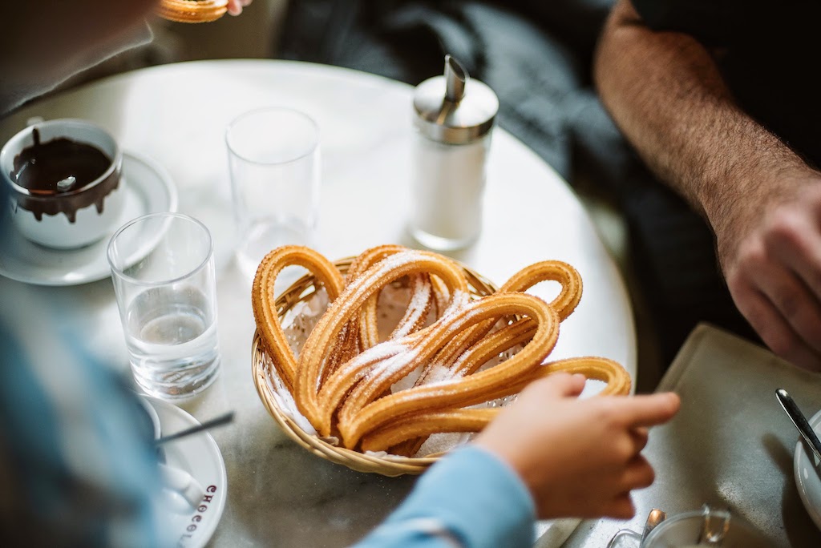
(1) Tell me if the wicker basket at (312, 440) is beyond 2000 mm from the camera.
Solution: No.
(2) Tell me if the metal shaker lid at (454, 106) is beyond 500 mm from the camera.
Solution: Yes.
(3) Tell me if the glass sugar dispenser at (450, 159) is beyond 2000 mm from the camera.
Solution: No.
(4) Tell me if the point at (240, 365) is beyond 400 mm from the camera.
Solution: Yes.
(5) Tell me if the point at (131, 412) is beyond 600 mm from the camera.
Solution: Yes.
